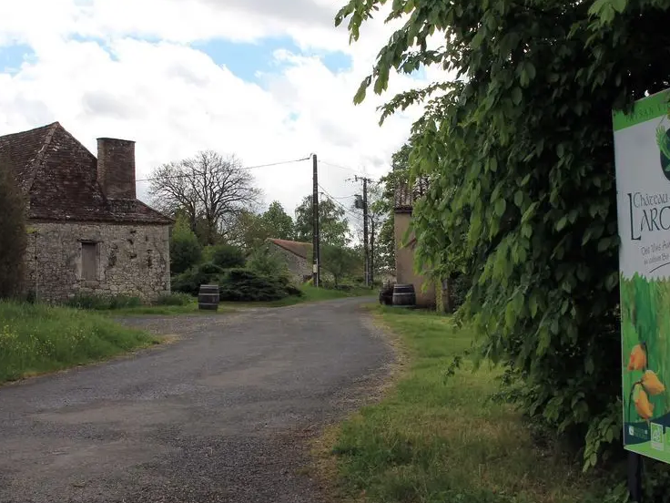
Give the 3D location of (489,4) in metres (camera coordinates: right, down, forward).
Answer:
(0.77, -1.23, 3.53)

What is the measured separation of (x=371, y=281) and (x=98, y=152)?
136 ft

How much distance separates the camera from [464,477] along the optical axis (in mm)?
4701

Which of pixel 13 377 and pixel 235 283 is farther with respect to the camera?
pixel 235 283

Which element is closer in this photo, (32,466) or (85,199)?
(32,466)

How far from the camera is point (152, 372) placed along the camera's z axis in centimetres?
1085

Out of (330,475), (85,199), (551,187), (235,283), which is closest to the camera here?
(551,187)

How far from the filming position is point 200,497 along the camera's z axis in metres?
4.77

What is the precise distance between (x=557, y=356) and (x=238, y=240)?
5992 centimetres

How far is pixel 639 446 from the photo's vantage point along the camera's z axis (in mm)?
3587

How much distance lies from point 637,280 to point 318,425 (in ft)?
13.8

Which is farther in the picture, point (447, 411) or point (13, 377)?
point (13, 377)

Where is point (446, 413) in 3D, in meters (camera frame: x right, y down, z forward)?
(1.09, 1.58, 6.94)

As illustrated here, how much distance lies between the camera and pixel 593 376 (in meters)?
4.22

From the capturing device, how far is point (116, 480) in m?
5.15

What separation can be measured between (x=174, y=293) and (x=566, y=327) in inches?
1124

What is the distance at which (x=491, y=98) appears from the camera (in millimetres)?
3669

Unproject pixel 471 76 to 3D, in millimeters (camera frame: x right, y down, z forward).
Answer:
(783, -1007, 4080)

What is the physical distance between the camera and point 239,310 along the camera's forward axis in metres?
27.6

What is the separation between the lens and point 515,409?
6.51 metres

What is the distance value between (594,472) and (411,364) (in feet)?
21.5

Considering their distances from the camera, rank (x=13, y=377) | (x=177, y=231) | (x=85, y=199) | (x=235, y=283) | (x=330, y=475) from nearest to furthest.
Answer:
(x=330, y=475)
(x=13, y=377)
(x=85, y=199)
(x=235, y=283)
(x=177, y=231)

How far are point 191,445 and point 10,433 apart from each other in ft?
6.11
